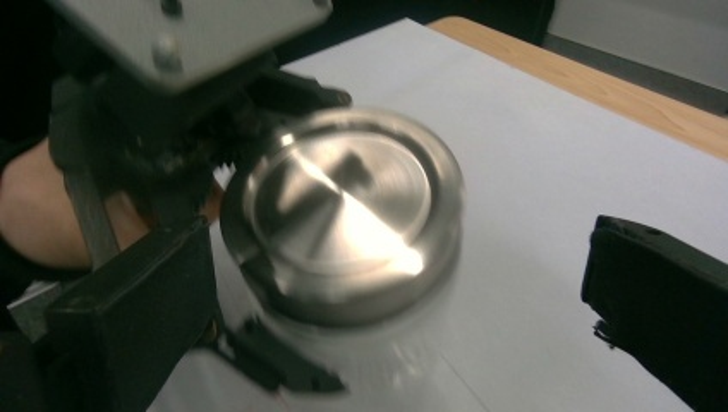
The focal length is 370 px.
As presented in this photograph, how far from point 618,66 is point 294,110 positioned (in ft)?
5.800

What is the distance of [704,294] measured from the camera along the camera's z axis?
6.3cm

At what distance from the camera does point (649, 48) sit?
1416 mm

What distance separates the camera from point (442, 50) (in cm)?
47.8

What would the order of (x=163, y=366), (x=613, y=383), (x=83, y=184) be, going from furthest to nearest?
(x=613, y=383), (x=83, y=184), (x=163, y=366)

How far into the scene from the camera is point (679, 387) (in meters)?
0.070

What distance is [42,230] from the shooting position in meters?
0.146

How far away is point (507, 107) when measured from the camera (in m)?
0.390

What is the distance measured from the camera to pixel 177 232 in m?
0.077

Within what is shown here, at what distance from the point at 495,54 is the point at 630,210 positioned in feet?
1.008

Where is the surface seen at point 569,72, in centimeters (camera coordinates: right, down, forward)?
(25.8, -16.6, 46.4)

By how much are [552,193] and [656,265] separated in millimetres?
257

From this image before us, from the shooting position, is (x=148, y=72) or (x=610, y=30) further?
(x=610, y=30)

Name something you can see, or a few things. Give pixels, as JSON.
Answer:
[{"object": "tin", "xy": [344, 213]}]

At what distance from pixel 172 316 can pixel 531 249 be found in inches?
10.13

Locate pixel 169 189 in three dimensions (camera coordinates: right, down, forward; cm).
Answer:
(-6.3, -0.5, 12.0)

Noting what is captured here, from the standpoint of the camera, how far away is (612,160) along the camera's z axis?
0.325 metres

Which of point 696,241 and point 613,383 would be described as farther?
point 696,241
